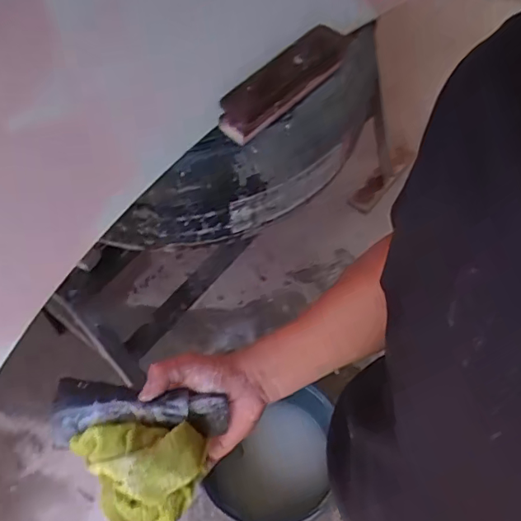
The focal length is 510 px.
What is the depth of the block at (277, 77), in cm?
80.6
